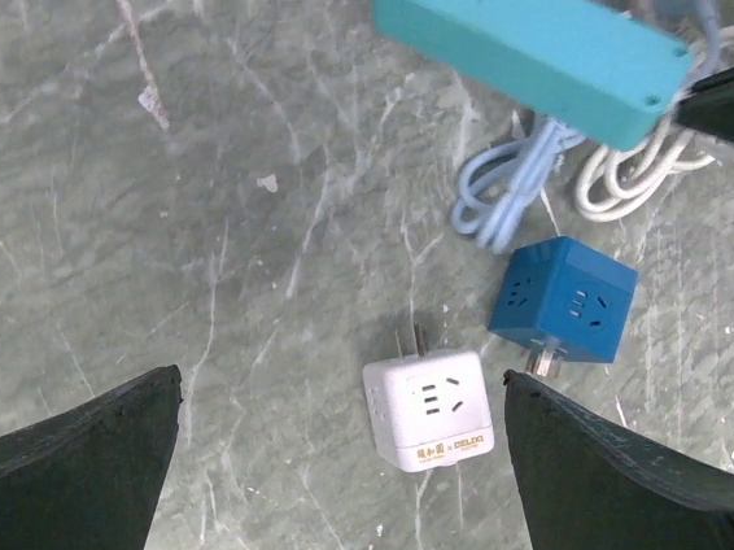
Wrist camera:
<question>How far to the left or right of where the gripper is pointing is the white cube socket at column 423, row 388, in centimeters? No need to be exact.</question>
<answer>4 cm right</answer>
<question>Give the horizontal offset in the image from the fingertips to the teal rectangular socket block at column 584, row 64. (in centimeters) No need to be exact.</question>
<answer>11 cm right</answer>
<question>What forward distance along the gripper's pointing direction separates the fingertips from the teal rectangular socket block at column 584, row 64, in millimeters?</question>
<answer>173 mm</answer>
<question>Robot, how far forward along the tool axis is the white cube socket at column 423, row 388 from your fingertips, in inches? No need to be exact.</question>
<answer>3 in</answer>
